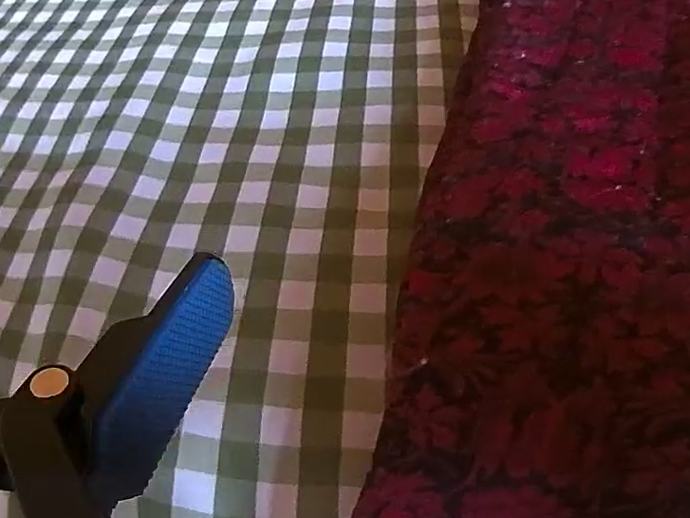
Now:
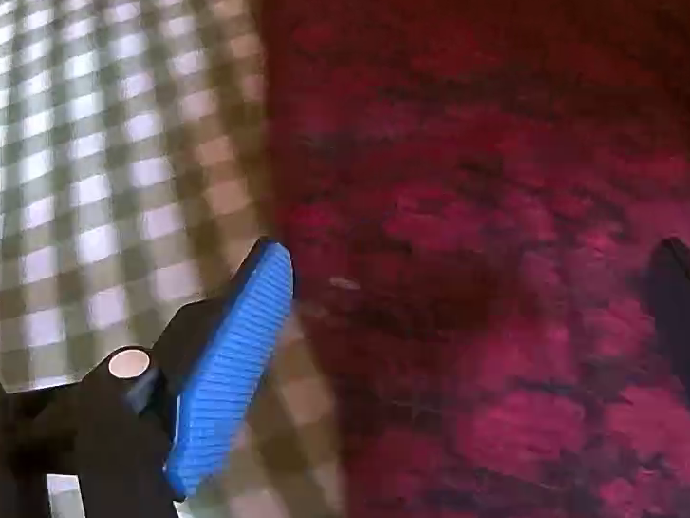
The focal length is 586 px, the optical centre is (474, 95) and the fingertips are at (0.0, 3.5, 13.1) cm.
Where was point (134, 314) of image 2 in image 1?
[252, 307]
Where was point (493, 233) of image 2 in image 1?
[571, 348]
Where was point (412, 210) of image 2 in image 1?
[508, 305]
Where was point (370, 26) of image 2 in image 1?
[536, 133]
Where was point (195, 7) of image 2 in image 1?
[399, 66]
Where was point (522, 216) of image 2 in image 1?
[603, 342]
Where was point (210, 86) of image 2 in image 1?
[388, 141]
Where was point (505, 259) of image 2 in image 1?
[573, 373]
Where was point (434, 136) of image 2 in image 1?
[553, 248]
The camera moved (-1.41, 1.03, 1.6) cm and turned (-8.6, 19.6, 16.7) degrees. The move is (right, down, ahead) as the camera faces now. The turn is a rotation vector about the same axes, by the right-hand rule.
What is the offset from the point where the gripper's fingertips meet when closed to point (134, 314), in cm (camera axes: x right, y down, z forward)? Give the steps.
In image 1: (252, 307)
Lens distortion: too large to triangulate
Depth by eye ≈ 16.4 cm
Right of the camera ≈ -11.5 cm
Down from the camera ≈ 7.4 cm
Offset = (right, down, depth) − fingertips = (-11.5, 7.4, 16.4) − (0.0, 3.5, 13.1) = (-11.5, 3.9, 3.3) cm
Between the fingers? no
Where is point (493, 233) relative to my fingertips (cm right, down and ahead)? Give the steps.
In image 1: (571, 348)
Lens distortion: too large to triangulate
Depth by eye ≈ 14.0 cm
Right of the camera = (x − centre x) × depth / focal length = (493 − 474) × 14.0 / 586 = 0.5 cm
Down from the camera = (y − centre y) × depth / focal length = (233 − 95) × 14.0 / 586 = 3.3 cm
Offset = (right, down, depth) − fingertips = (0.5, 3.3, 14.0) − (0.0, 3.5, 13.1) = (0.5, -0.2, 0.9) cm
Between the fingers? maybe
